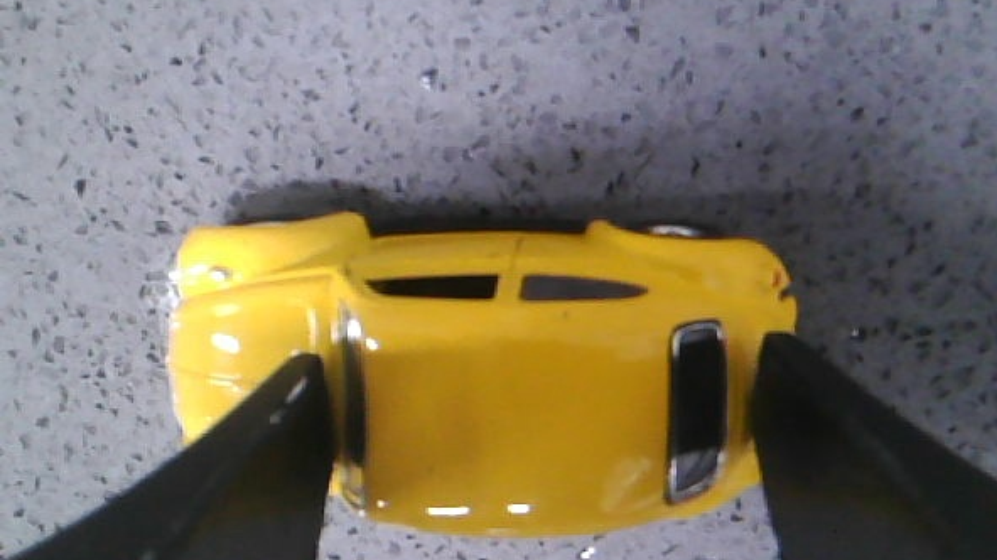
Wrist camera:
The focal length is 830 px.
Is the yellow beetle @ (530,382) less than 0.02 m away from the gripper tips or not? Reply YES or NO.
YES.

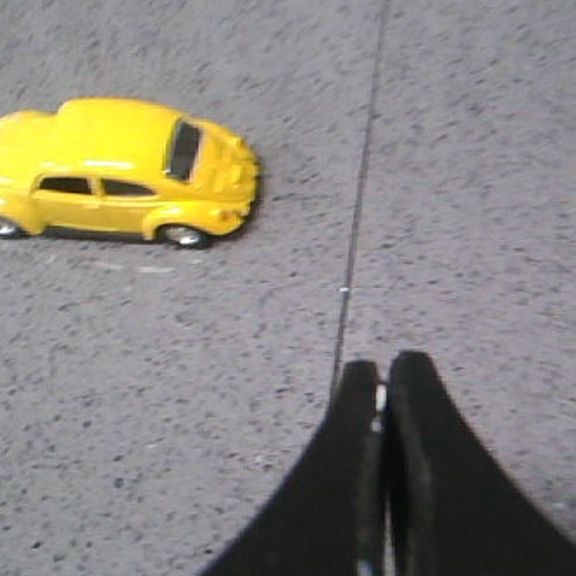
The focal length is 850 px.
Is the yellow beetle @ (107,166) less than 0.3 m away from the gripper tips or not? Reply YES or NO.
YES.

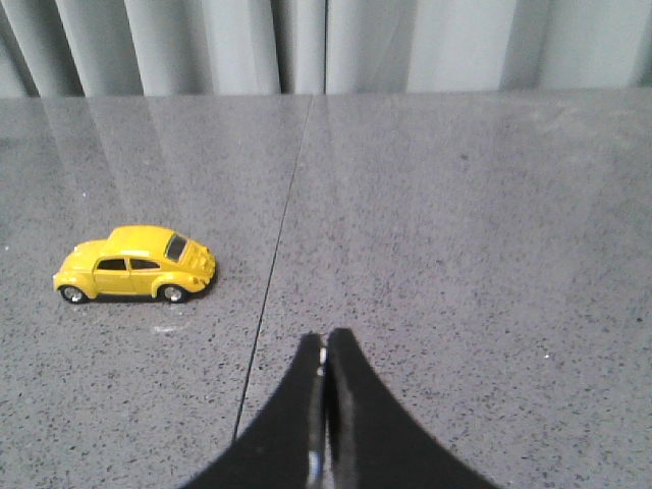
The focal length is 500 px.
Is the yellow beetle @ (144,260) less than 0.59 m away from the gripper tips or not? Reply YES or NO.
YES.

